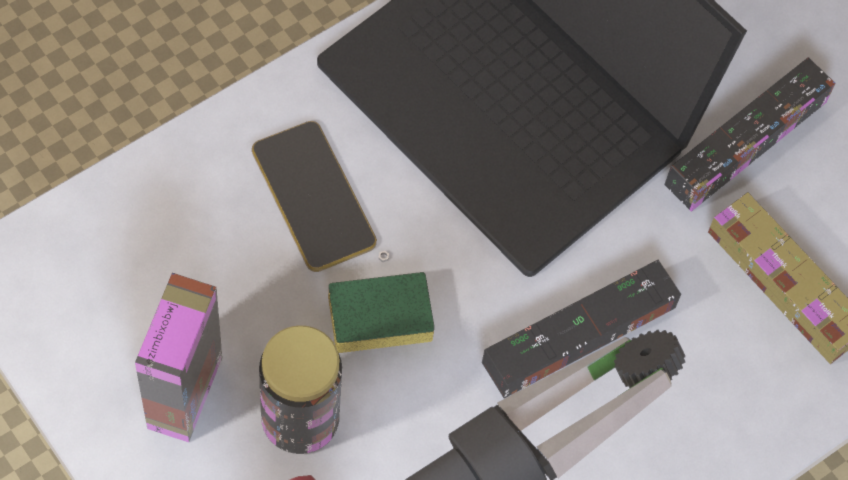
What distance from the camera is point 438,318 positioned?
2083mm

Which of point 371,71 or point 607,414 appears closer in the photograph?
point 607,414

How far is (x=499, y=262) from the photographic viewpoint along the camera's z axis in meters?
2.11

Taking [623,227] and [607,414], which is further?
[623,227]

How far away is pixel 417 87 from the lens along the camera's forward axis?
85.66 inches

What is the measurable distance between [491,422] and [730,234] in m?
0.49

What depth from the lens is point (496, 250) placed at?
2.12 meters

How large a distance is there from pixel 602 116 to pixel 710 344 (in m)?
0.26

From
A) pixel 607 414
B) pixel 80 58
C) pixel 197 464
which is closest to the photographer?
pixel 607 414

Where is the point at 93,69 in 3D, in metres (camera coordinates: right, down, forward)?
(-0.445, -0.230, 2.864)

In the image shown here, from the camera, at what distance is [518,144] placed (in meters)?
2.15

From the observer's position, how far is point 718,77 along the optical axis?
2057 millimetres

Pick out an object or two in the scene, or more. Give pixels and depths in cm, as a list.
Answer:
- box (784, 274): 208.2 cm

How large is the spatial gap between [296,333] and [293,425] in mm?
93

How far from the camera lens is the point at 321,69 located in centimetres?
218.6

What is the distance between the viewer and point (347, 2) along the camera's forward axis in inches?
115.33

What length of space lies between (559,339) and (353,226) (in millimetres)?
238

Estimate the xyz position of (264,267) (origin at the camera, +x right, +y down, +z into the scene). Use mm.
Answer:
(-157, 27, 2095)
